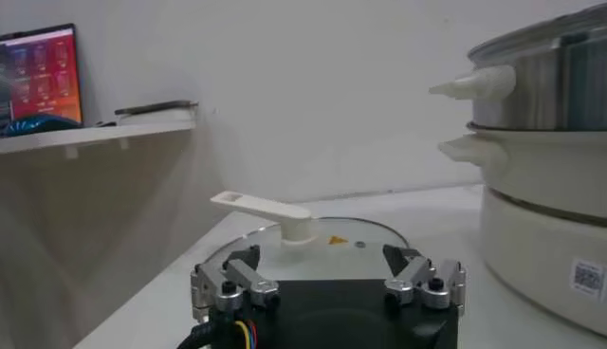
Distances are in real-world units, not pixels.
The Euclidean distance from the spot at pixel <477, 66> to the spot at pixel <300, 256> measures 0.29m.
The range from the camera to the spot at pixel <300, 256> is 0.42m.
Looking through the camera, the spot at pixel <76, 46> is about 0.70m away.
The camera is separated from the spot at pixel <477, 66> by 0.28m.
Between the spot at pixel <236, 84> and the spot at pixel <572, 324>, the one closer to the camera is the spot at pixel <572, 324>.
